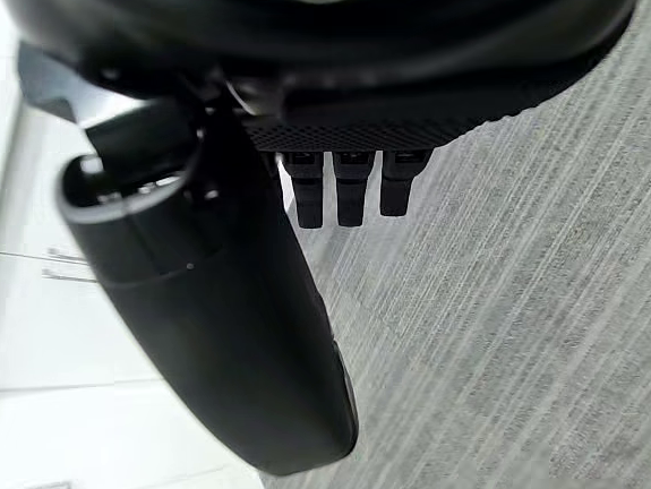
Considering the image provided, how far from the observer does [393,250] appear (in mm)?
824

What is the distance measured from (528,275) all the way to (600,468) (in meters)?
0.288

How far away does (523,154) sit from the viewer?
2.049 feet

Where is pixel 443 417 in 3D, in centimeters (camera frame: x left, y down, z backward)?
(-22.5, 33.0, -64.5)

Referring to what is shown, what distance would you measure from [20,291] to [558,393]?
116.1 cm

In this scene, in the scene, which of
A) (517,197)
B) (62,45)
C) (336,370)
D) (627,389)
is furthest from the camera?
(517,197)

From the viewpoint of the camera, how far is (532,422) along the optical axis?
0.530m

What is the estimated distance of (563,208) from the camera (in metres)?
0.557

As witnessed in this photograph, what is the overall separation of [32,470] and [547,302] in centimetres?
123.9

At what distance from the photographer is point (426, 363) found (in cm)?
69.5

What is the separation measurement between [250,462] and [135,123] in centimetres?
7.3

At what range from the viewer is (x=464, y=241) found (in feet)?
2.242

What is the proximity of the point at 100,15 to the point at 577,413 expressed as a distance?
66.0 centimetres

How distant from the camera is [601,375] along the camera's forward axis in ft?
1.562

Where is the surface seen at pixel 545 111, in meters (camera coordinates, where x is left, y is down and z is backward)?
(-0.399, -0.242, -0.610)

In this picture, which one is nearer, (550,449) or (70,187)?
(70,187)

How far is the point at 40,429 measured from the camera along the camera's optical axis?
97.1cm

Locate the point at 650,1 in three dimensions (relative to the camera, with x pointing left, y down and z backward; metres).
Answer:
(-0.514, -0.385, -0.509)

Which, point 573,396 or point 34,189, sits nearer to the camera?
point 573,396

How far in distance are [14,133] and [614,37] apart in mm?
1013

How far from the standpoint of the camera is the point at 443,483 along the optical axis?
617 mm

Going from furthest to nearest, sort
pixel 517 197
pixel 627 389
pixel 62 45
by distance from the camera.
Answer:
pixel 517 197
pixel 627 389
pixel 62 45
